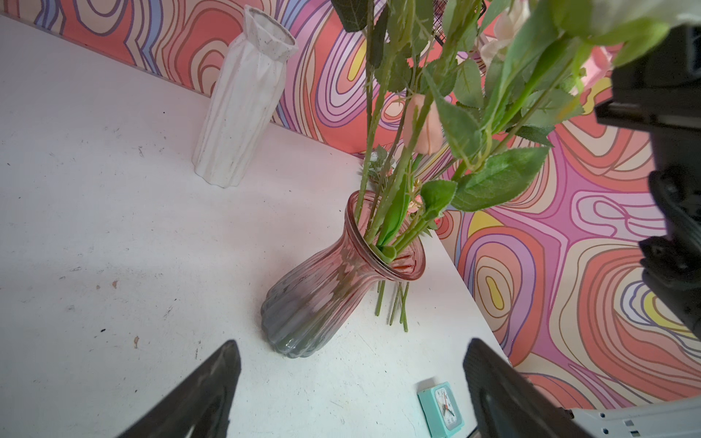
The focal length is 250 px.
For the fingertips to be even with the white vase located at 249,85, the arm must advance 29.1 cm.
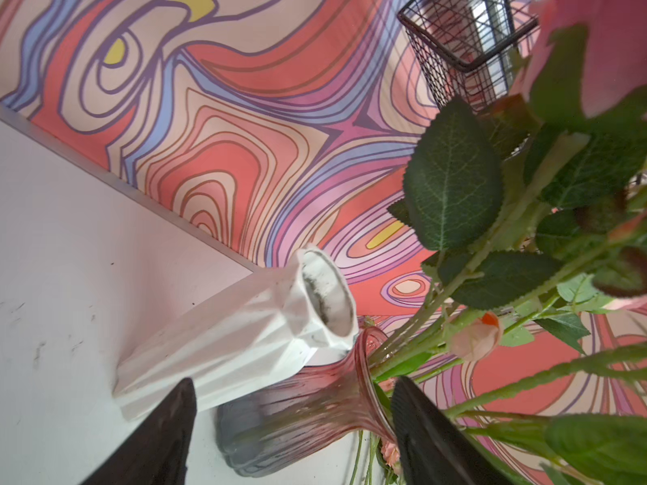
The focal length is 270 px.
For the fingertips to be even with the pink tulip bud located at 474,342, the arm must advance 7.9 cm.
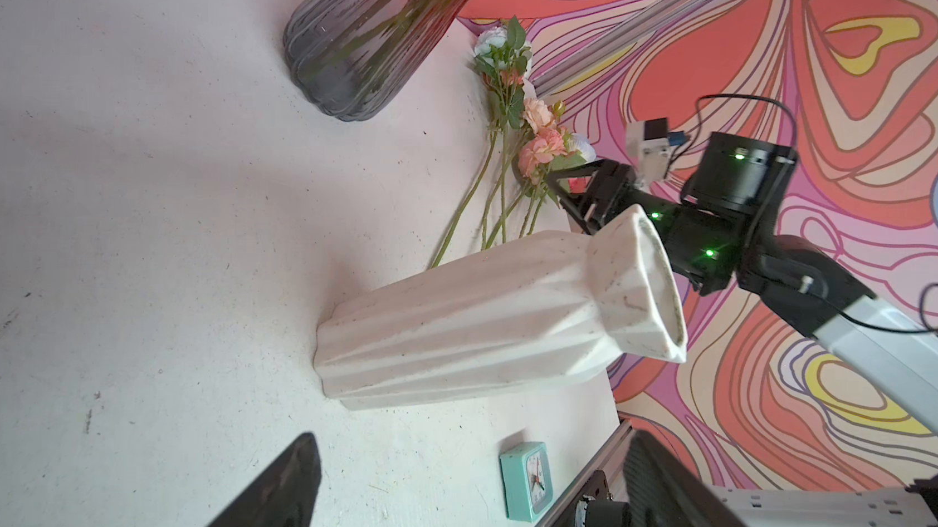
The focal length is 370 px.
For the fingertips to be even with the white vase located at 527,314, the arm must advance 8.5 cm.
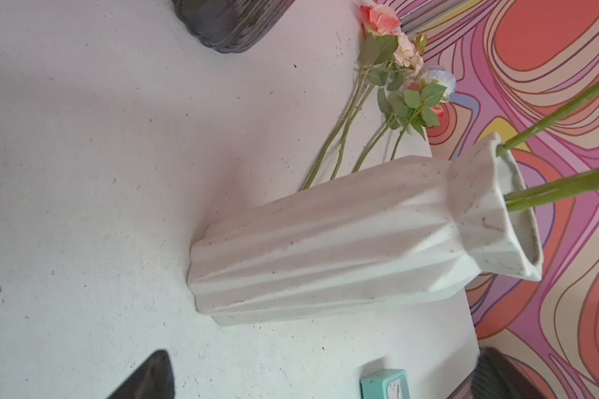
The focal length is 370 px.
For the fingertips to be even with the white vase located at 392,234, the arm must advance 9.4 cm.
